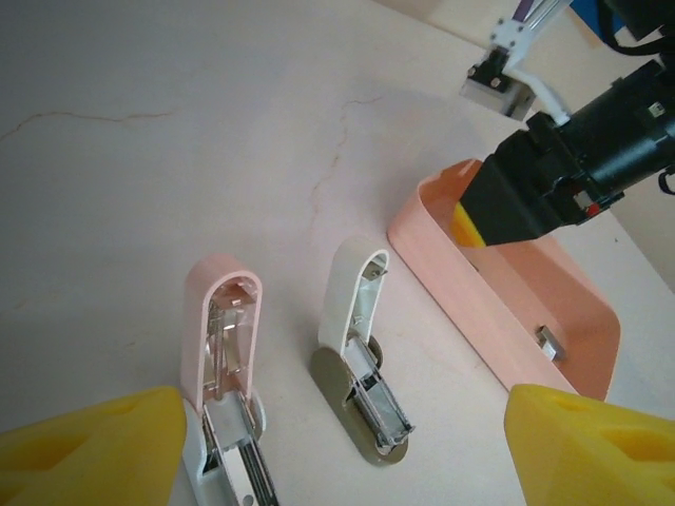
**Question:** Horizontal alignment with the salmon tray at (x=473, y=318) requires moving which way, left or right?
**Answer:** right

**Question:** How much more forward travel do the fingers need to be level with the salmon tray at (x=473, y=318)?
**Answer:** 15.6 centimeters

